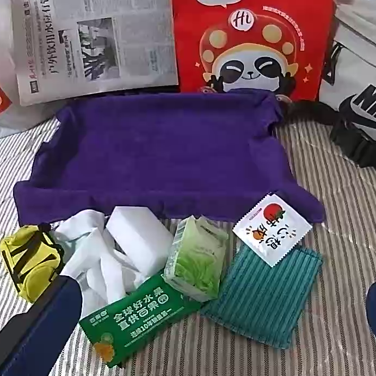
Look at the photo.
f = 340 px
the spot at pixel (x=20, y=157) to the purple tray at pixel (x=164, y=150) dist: 26 cm
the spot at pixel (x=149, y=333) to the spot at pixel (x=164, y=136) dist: 30 cm
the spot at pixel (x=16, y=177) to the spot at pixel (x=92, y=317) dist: 30 cm
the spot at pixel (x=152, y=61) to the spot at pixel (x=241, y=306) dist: 38 cm
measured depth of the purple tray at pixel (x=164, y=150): 48 cm
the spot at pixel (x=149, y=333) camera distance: 30 cm
